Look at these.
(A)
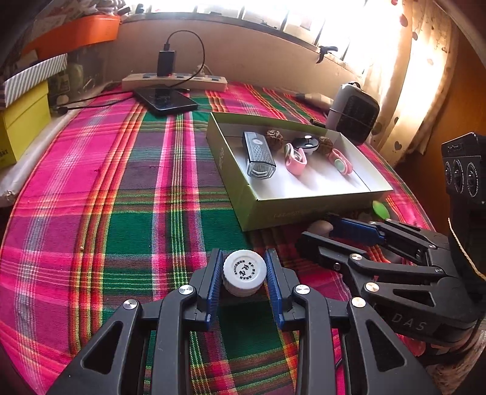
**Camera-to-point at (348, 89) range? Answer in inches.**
11.2 inches.

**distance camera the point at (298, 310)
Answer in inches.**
2.8 inches.

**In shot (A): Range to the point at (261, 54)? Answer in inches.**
17.8 inches.

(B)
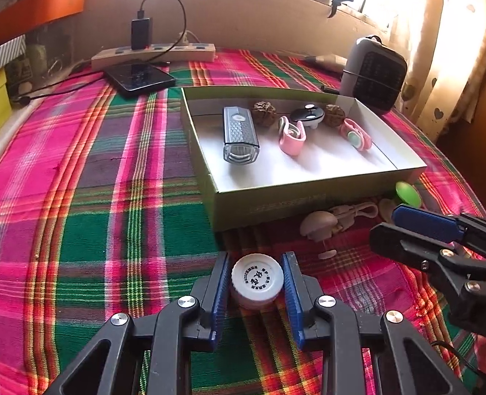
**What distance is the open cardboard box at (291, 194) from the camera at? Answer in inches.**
5.4 inches.

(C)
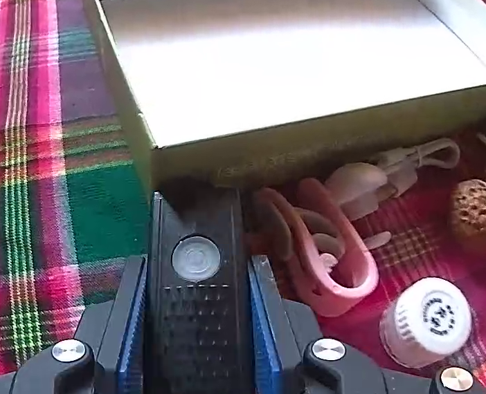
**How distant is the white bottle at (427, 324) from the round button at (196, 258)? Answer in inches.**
3.0 inches.

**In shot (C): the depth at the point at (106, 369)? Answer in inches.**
2.9 inches.

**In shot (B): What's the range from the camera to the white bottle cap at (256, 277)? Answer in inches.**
4.2 inches.

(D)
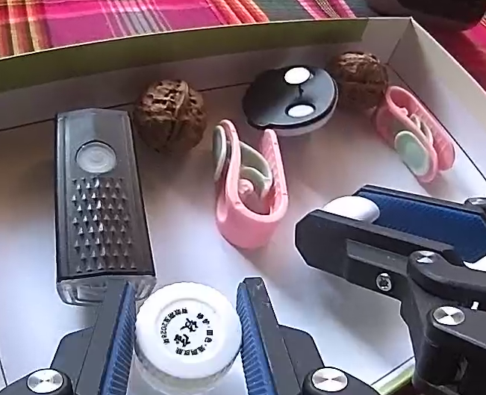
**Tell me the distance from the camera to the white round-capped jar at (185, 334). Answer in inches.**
4.3 inches.

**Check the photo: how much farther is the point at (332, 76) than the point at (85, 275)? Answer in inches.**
3.8 inches.

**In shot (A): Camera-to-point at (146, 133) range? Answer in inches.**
8.1 inches.

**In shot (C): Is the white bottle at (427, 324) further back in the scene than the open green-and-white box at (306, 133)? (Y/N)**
N.

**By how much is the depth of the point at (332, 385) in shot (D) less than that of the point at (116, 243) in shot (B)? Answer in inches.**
1.7 inches.

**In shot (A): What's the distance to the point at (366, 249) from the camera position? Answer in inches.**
6.8 inches.

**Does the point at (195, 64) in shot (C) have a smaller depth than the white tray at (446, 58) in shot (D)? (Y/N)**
Y.

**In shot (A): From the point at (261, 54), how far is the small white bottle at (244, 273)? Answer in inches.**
24.9 inches.

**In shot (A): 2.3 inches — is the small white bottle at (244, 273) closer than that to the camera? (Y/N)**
N.

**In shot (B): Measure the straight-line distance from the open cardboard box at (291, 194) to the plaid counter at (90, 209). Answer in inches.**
5.6 inches.

